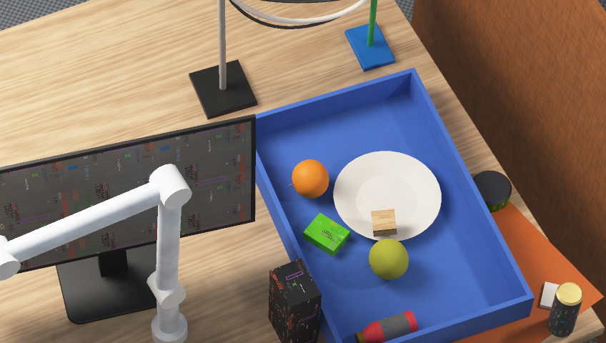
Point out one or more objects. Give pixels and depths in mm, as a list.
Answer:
- can [494,189]: 3749 mm

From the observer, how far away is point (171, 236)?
326.0 cm

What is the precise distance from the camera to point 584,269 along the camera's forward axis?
4.226 m

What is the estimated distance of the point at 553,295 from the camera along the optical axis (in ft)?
11.949

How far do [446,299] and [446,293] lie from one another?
0.013m

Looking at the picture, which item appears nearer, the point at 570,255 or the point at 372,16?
the point at 372,16

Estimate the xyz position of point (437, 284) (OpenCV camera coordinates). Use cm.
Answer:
(27.0, 22.7, 365.7)

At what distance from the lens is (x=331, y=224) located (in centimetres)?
370.3

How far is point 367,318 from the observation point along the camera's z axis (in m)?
3.609

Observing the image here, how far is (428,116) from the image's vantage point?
3.840 meters

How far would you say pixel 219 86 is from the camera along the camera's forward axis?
390.4cm

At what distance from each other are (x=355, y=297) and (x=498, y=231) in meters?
0.315

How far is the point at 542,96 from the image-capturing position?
410.2 centimetres

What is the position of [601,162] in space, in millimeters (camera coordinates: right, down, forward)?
(643, -19, 3932)

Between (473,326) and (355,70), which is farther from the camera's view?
(355,70)

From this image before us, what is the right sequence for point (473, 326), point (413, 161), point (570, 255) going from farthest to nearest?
point (570, 255), point (413, 161), point (473, 326)

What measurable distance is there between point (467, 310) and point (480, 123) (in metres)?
0.978

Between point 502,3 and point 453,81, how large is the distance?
1.598ft
